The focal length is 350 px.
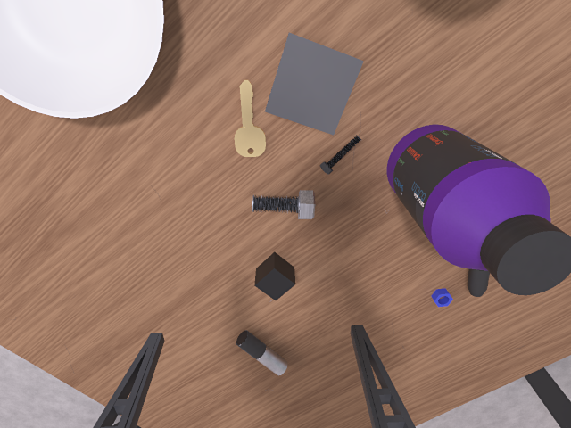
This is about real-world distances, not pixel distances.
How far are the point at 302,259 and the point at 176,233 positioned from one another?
0.10 m

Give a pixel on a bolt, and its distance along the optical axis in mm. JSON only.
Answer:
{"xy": [294, 204], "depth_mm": 232}

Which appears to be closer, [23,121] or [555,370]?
[23,121]

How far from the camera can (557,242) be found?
13.1cm

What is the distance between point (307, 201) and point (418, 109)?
0.09 metres

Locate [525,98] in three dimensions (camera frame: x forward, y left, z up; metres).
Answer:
(0.216, -0.147, 0.071)

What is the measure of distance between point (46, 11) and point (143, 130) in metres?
0.07

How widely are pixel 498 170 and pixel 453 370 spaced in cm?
24.9

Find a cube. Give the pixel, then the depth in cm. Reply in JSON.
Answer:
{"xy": [275, 276], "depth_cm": 25.0}

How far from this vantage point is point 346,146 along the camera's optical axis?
223 millimetres

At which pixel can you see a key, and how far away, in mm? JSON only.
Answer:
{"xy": [248, 129], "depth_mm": 219}

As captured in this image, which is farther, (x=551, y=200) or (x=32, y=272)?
(x=32, y=272)

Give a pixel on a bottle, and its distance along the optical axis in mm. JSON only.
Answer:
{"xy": [480, 209], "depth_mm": 149}

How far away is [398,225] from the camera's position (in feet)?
0.84

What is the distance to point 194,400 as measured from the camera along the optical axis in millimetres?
342

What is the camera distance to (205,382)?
1.083 feet

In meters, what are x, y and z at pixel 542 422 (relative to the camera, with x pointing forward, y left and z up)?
(1.877, -1.363, -1.103)

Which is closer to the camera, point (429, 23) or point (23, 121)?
point (429, 23)

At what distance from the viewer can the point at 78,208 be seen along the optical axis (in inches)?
9.66

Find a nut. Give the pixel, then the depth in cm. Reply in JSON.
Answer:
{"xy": [443, 300], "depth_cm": 28.6}

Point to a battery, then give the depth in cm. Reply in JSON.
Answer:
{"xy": [261, 352], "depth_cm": 29.6}

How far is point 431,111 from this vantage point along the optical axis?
0.22m

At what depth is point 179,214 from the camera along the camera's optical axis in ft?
0.82
